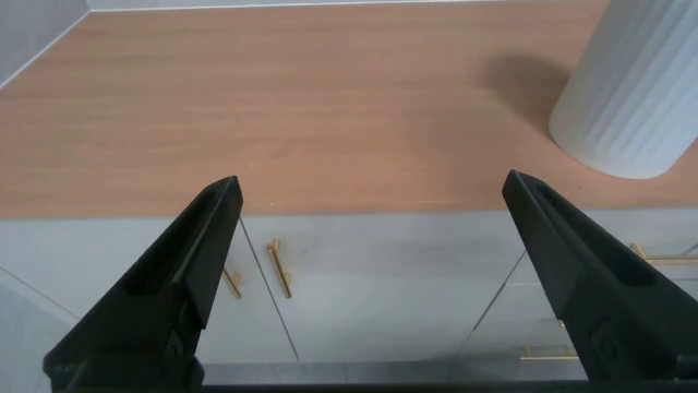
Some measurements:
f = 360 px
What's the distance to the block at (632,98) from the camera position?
370 mm.
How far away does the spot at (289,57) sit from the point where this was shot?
633 mm.
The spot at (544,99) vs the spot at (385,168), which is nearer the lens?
The spot at (385,168).
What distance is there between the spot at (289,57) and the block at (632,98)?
507 mm.
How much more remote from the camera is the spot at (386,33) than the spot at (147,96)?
148 mm.
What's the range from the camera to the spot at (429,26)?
723 mm.
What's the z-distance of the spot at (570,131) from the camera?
447 mm.
